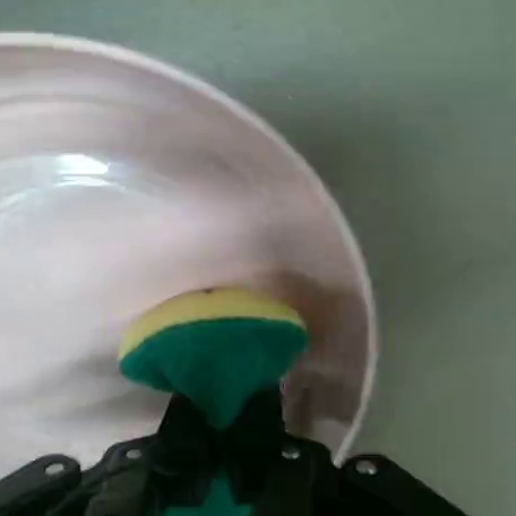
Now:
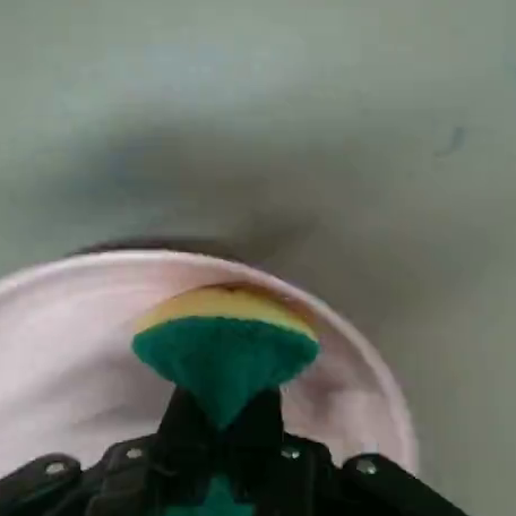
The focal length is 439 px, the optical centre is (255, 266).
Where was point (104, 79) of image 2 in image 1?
out of view
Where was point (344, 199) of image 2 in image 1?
[325, 33]
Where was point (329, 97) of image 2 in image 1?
out of view
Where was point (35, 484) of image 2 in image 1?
on the gripper
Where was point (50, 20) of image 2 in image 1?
out of view
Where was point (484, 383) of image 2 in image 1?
[470, 288]
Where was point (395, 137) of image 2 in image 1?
out of view
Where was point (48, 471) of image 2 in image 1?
on the gripper
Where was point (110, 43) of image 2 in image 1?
out of view
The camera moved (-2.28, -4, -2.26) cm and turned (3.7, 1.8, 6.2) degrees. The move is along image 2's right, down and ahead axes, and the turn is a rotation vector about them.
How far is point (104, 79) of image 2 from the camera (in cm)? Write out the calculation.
In image 1: out of view, so can't triangulate
Estimated depth: about 14.2 cm
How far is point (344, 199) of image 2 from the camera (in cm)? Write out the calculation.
In image 1: (325, 33)
Lens distortion: small
Without the rotation = (325, 33) rotated by (-3.7, -1.8, -6.2) degrees = (286, 64)
Shift in y = 64 - 199 = -135 px
Pixels from centre = 64 - 266 = -202 px
Depth = (focal length * move down - pixels from centre * move ahead) / shift = (439 * (-4) - (-202) * (-2.26)) / (-135) = (-1756 - 456.52) / (-135) = -2212.52 / (-135) = 16.4 cm
